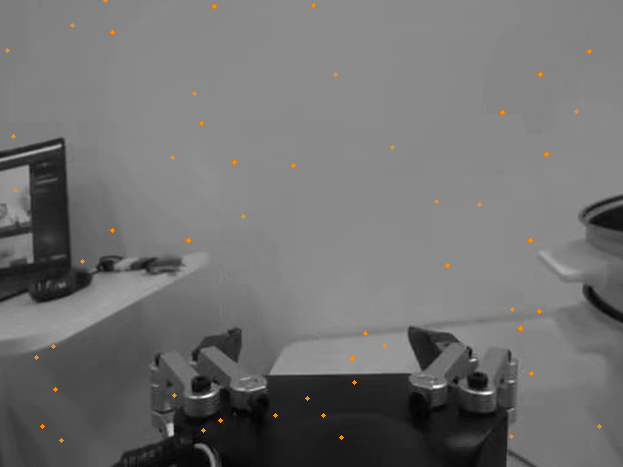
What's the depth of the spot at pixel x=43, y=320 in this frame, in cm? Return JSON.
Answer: {"result_cm": 41.7}
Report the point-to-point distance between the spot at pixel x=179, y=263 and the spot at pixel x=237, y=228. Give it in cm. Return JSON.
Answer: {"result_cm": 20.6}
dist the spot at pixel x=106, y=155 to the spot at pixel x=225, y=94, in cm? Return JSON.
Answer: {"result_cm": 27.6}
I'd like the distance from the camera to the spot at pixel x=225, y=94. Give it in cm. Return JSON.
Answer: {"result_cm": 74.6}
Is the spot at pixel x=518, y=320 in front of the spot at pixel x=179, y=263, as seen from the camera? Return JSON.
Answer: {"result": false}
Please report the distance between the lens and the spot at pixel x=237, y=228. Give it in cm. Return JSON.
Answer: {"result_cm": 78.8}
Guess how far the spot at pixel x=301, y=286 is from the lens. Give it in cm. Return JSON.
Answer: {"result_cm": 78.2}
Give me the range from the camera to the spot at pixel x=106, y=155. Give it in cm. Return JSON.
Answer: {"result_cm": 81.6}
